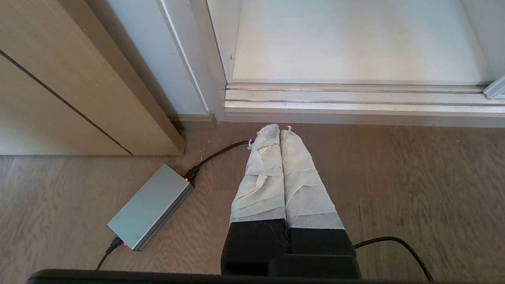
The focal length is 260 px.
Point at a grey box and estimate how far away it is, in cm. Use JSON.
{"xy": [143, 216], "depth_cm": 66.0}
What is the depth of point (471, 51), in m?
0.805
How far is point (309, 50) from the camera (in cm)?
83.8
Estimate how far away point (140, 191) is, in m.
0.690
